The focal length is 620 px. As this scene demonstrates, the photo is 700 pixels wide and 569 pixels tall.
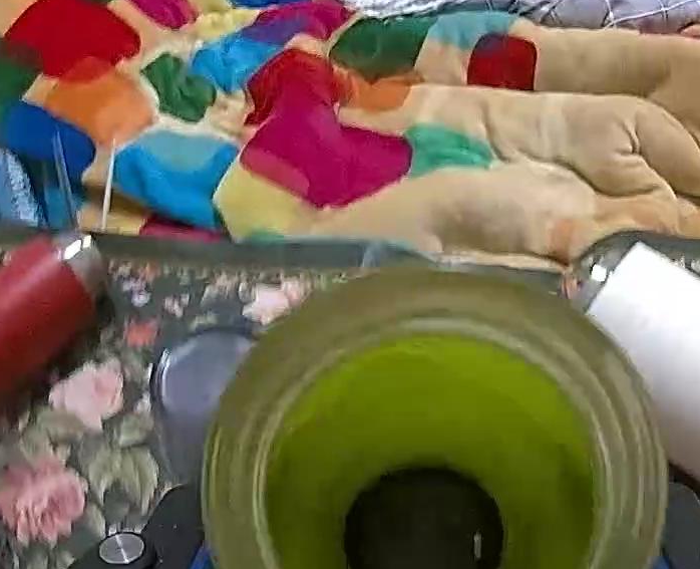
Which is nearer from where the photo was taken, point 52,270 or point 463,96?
point 52,270

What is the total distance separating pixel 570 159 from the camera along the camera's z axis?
0.593 meters

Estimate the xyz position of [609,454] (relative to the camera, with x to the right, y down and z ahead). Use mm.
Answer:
(32, 22, 71)

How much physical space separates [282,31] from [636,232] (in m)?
0.514

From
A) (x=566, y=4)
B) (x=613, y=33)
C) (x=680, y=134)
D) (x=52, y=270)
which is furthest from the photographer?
(x=566, y=4)

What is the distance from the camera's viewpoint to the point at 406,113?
0.644 m

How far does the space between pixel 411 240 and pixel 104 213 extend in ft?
0.923

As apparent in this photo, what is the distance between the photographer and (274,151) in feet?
1.821

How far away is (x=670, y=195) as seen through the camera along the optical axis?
53.5 cm

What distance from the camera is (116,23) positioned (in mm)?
673

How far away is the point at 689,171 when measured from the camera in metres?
0.558

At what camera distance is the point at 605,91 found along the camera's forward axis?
24.86 inches

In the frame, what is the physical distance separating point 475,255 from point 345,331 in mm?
460

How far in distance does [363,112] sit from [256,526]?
24.01 inches

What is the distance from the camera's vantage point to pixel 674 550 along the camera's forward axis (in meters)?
0.073

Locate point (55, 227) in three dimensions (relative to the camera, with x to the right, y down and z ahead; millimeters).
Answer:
(-290, -54, 556)

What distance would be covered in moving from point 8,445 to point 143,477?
0.089m

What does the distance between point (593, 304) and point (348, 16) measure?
649 mm

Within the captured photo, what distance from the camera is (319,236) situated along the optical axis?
517 millimetres

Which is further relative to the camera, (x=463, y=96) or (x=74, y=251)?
(x=463, y=96)

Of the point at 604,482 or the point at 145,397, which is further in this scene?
the point at 145,397

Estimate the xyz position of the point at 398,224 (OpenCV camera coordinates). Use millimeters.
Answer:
(40, -50, 515)

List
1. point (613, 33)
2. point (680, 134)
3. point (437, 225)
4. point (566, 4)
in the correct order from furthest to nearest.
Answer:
point (566, 4) → point (613, 33) → point (680, 134) → point (437, 225)
